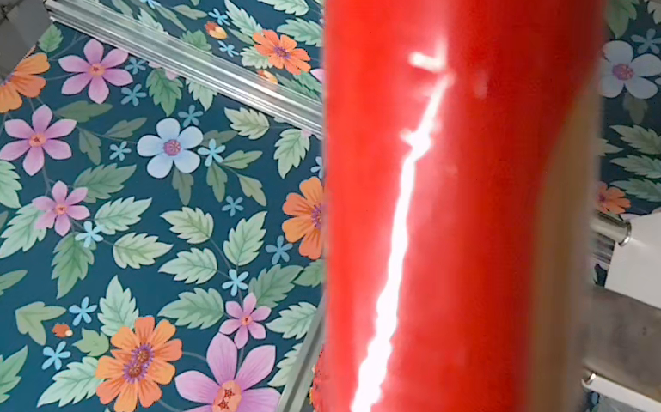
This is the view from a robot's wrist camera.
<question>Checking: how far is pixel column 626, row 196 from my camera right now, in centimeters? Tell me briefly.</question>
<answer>That's 76.9 centimeters.</answer>
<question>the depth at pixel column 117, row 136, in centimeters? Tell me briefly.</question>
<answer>91.5 centimeters or so.</answer>
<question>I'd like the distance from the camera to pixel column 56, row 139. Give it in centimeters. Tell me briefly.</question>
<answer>Around 90.7 centimeters.</answer>
